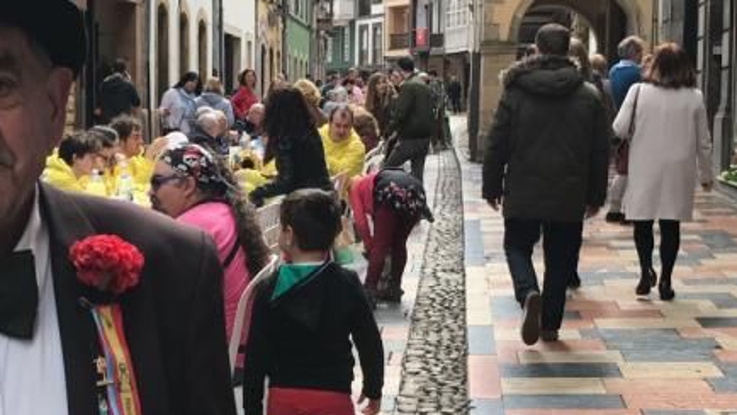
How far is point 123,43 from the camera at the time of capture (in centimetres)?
2232

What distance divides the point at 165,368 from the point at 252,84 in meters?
21.9

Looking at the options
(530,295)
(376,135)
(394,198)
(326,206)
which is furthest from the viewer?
(376,135)

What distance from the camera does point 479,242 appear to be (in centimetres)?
1304

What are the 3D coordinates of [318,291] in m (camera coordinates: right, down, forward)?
(-0.17, 0.28, 4.54)

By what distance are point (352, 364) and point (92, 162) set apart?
193 inches

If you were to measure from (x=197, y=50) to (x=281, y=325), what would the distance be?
24470 millimetres

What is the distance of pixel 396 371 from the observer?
7.79 meters

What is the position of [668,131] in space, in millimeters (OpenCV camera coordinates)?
(1913, -483, 8893)

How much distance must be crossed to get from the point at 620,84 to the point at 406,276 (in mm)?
3251

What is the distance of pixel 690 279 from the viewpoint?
33.2ft

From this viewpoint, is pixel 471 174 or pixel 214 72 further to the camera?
pixel 214 72

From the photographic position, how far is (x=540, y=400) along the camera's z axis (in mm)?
6510

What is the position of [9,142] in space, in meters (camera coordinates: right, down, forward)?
(-0.48, -0.09, 1.76)

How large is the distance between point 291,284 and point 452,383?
3.23 metres

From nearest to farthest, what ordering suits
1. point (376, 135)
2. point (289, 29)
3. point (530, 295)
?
point (530, 295), point (376, 135), point (289, 29)

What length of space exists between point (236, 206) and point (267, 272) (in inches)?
20.1

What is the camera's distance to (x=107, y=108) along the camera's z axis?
1698cm

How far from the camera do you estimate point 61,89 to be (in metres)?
1.90

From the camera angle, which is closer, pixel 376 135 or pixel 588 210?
pixel 588 210

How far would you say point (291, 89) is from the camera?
912cm

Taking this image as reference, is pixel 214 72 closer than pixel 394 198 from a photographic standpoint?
No

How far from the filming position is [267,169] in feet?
36.8
